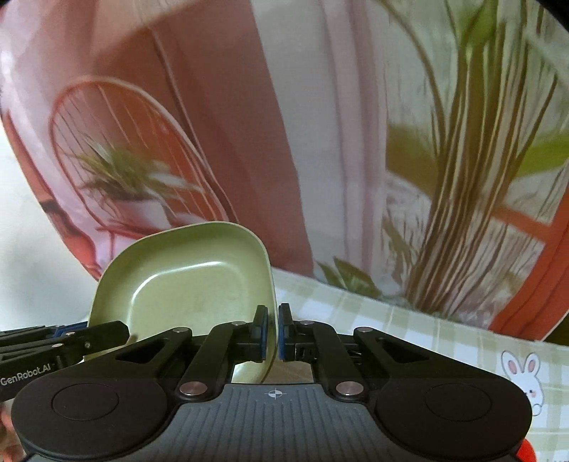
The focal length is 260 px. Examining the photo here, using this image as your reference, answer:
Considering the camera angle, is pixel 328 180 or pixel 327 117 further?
pixel 328 180

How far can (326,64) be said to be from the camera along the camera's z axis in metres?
0.17

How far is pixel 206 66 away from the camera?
20.5cm

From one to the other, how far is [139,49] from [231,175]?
0.19 metres

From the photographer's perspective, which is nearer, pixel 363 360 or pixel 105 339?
pixel 363 360

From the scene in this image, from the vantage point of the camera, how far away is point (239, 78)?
0.21 metres

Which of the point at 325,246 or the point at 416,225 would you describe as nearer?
the point at 416,225

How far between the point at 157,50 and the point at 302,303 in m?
0.34

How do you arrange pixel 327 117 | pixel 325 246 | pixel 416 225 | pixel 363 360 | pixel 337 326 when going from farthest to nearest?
pixel 325 246 → pixel 337 326 → pixel 416 225 → pixel 327 117 → pixel 363 360

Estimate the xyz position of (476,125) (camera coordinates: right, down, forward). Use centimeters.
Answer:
(16.0, -9.6, 14.7)

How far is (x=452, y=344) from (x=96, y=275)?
1010 millimetres

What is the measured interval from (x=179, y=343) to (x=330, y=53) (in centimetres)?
21.3

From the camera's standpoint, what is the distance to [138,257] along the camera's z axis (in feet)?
0.69

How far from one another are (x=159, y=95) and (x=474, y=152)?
0.32m

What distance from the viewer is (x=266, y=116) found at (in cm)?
23.3

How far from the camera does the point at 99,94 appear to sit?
0.27 meters

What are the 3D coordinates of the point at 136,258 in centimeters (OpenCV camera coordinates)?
(-11.6, 0.9, 20.9)

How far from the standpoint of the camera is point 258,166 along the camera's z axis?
289mm

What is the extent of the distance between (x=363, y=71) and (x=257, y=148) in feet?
0.46

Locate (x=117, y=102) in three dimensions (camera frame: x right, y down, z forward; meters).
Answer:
(-0.205, -0.193, 0.271)

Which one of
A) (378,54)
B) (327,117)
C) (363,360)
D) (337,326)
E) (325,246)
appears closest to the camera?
(363,360)

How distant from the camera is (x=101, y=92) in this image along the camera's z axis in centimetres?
26.1

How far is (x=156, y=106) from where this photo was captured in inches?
10.36
